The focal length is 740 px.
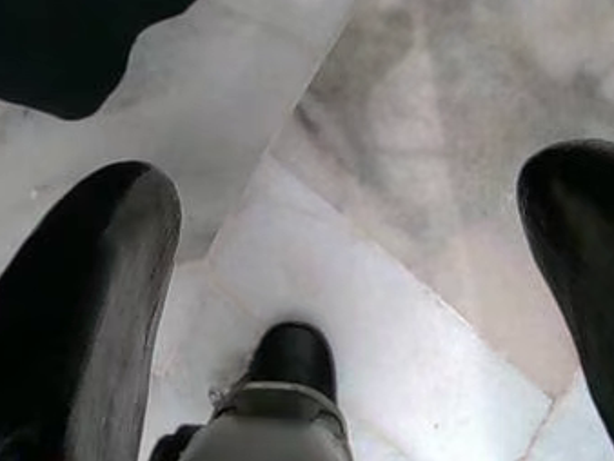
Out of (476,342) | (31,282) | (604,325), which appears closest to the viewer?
(31,282)

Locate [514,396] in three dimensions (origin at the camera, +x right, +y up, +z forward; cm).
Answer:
(17.1, -13.7, 63.4)

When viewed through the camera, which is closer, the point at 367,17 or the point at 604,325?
the point at 604,325

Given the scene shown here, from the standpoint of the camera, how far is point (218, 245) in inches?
25.18

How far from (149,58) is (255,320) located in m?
0.25

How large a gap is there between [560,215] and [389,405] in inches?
22.12

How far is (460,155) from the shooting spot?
2.091 feet

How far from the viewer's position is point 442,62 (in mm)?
639

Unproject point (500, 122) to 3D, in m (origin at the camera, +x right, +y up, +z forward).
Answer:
(0.165, 0.093, 0.637)

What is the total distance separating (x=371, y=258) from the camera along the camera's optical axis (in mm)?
637

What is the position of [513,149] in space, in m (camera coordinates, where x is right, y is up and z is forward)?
(0.175, 0.069, 0.637)

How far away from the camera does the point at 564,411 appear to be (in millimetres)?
634

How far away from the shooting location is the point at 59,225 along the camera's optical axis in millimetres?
77

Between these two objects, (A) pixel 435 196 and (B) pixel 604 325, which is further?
(A) pixel 435 196

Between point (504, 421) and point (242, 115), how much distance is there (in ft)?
1.11

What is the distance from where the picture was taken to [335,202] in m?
0.64

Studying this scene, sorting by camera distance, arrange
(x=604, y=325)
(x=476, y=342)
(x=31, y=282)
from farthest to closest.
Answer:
(x=476, y=342), (x=604, y=325), (x=31, y=282)

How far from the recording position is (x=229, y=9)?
642mm

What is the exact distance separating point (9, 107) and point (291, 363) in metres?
0.34

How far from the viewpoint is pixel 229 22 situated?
0.64 m

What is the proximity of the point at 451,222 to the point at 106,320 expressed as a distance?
58.6cm

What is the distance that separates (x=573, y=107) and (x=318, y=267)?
10.03 inches

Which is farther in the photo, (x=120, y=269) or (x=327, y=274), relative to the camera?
(x=327, y=274)
